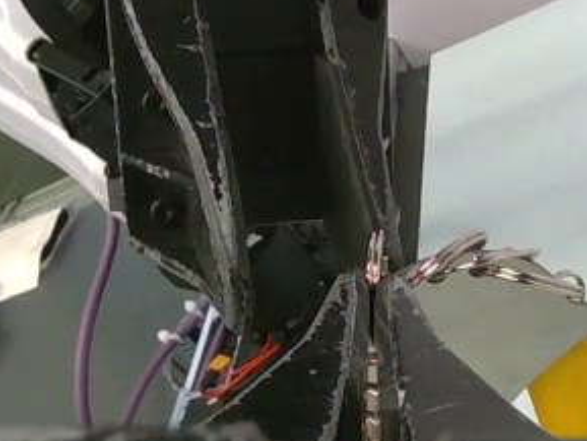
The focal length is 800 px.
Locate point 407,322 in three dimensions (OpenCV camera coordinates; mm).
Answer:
(17, 15, 114)

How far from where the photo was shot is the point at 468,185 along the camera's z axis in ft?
1.687

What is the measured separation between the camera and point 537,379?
0.529 ft

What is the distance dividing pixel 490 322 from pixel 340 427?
87mm

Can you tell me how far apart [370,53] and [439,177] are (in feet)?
1.161

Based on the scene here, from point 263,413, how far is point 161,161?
14.1 cm

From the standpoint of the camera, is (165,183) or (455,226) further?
(455,226)

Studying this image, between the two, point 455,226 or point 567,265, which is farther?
point 455,226

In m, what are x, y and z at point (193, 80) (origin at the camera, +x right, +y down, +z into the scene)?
(-0.023, -0.033, 0.187)

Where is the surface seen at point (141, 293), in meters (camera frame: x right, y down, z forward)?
(-0.121, 0.058, 0.658)

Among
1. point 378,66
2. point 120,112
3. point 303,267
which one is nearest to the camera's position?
point 378,66

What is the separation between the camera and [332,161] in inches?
7.95

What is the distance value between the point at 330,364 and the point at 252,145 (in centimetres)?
13.7

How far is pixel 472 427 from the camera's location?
3.06 inches

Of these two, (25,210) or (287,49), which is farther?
(25,210)

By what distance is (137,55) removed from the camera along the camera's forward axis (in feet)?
0.691

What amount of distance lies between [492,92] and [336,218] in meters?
0.410

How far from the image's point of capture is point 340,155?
188mm

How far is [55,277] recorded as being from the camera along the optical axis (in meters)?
0.770

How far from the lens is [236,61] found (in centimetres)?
22.1

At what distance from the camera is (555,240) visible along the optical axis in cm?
43.3

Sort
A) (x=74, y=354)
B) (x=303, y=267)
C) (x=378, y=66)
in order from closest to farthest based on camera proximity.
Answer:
1. (x=378, y=66)
2. (x=303, y=267)
3. (x=74, y=354)

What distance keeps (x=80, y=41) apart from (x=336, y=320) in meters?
0.242
